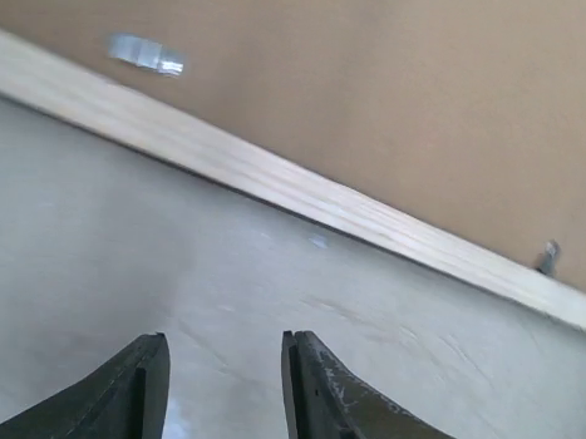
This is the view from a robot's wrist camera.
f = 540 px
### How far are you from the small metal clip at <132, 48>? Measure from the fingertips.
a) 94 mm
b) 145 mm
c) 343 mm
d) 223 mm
a

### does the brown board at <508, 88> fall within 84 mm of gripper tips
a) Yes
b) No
b

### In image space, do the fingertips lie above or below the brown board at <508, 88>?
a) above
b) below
b

